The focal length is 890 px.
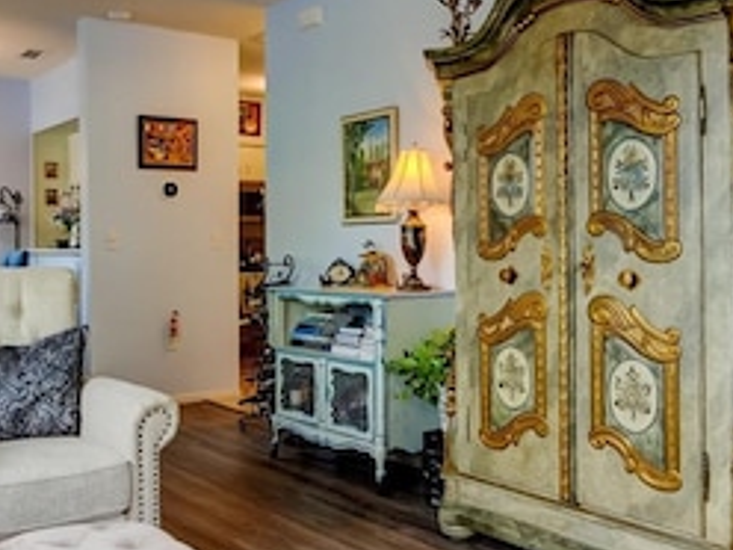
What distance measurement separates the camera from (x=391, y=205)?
422 cm

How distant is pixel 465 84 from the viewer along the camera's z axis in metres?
3.44

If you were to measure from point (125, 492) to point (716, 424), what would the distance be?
1.78 meters

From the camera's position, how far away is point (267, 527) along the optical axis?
3.59 metres

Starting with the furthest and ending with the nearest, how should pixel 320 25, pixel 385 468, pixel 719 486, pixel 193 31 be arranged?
1. pixel 193 31
2. pixel 320 25
3. pixel 385 468
4. pixel 719 486

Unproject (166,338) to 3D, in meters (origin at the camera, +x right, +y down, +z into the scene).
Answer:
(-1.39, 0.43, 6.15)

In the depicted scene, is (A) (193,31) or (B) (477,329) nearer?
(B) (477,329)

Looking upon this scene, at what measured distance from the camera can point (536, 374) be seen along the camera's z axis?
125 inches

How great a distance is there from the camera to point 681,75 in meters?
2.68

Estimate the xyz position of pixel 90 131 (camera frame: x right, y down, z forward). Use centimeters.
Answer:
(-184, -96, 581)

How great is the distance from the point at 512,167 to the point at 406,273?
1.32 metres

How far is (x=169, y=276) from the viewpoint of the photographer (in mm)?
6182

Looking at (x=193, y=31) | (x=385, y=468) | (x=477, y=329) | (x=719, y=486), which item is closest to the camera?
(x=719, y=486)

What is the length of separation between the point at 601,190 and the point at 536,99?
1.41 feet

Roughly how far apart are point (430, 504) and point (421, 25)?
2344mm

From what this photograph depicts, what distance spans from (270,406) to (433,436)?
123 cm

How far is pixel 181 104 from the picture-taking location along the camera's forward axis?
20.4 feet

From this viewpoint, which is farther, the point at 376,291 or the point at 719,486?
the point at 376,291

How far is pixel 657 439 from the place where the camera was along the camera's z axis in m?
2.80

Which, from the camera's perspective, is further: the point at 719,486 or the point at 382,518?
the point at 382,518

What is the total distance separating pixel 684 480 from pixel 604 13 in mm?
1487

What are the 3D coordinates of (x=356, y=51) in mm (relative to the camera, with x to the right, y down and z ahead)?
(-63, -1261, 4927)

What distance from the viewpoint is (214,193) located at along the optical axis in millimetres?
6371
